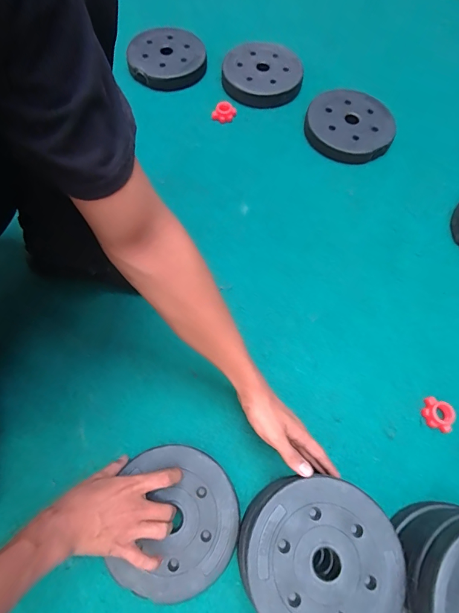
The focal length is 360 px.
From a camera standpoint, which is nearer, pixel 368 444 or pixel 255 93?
pixel 368 444

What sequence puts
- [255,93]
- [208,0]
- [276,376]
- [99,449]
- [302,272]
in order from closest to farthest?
1. [99,449]
2. [276,376]
3. [302,272]
4. [255,93]
5. [208,0]

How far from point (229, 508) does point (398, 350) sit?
0.36 m

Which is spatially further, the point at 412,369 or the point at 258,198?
the point at 258,198

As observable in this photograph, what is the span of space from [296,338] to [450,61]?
0.93m

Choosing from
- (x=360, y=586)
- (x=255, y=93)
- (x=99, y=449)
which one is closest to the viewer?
(x=360, y=586)

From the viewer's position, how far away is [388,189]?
727 mm

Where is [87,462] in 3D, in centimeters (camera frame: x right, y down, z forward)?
(-19.8, 21.7, 50.5)

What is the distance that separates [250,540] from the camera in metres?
0.41

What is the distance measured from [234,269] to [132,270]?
295 millimetres

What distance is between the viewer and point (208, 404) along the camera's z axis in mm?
545

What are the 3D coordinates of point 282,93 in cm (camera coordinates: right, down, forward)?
(11.1, -44.8, 77.1)

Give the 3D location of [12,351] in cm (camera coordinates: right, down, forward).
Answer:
(-33.2, 6.9, 55.6)

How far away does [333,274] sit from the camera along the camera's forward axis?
2.122ft

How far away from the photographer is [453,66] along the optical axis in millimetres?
970

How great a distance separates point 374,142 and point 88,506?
774mm

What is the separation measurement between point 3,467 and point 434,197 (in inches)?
34.43

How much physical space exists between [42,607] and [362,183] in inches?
33.01

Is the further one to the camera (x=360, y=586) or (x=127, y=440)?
(x=127, y=440)

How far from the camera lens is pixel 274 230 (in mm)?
681

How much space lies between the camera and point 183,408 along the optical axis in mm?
545

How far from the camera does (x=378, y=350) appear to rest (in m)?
0.59

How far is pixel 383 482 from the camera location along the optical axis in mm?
511
